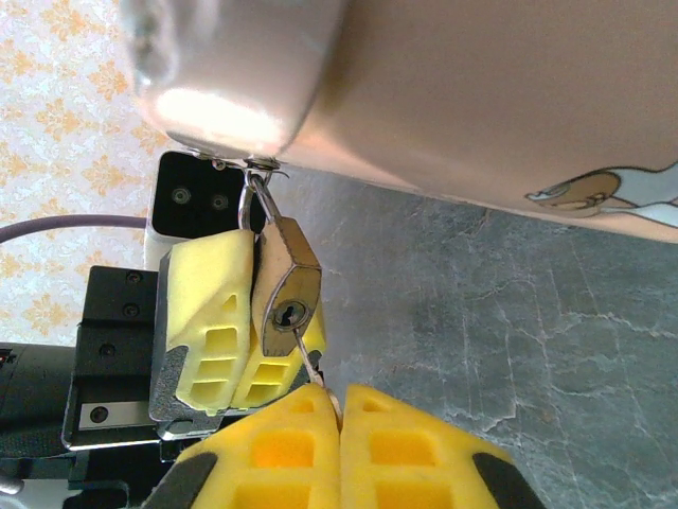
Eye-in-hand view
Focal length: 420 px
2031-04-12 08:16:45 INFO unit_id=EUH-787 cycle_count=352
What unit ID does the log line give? EUH-787
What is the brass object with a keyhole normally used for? Locking things shut
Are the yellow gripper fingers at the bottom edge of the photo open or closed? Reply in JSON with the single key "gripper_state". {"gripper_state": "closed"}
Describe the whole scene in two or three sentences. A brass padlock hangs from a metal loop on a shiny pinkish container with a cartoon-like picture on it, while a second gripper with yellow fingers is positioned around the lock. In the foreground, another pair of yellow fingers meets at a thin metal piece leading to the keyhole. Behind them are a grey, veined surface and a pale area with an orange floral pattern.
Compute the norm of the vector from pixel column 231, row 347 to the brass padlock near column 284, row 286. Around 34 mm.
